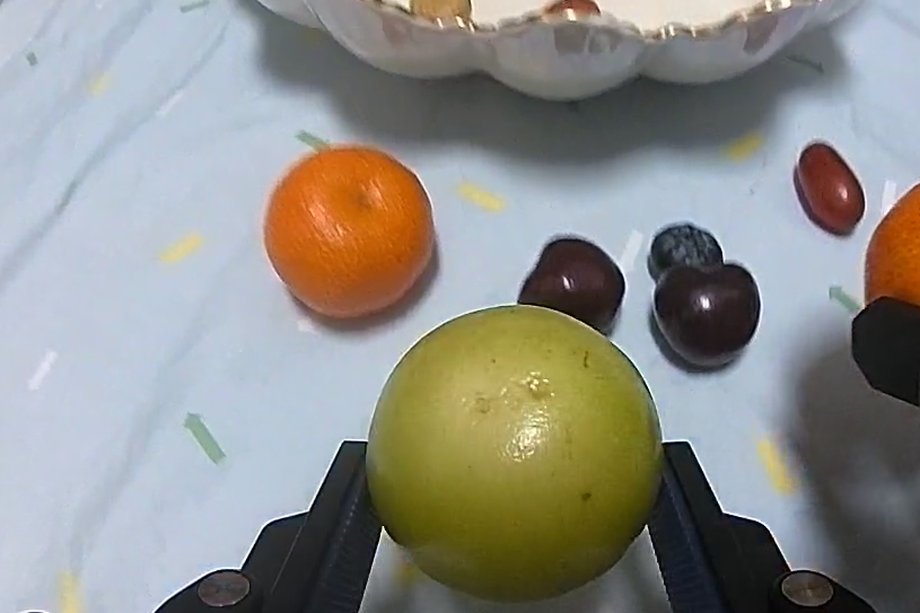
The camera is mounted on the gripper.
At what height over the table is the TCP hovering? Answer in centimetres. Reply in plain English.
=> I'd estimate 4.1 cm.
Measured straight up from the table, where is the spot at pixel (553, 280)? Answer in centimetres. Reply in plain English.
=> It's 1.7 cm up.
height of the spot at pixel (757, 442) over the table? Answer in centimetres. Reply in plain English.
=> Its height is 0.0 cm.
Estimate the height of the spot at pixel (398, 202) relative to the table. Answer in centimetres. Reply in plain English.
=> It's 2.7 cm up.
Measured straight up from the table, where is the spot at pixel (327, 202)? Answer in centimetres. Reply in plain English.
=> It's 3.3 cm up.
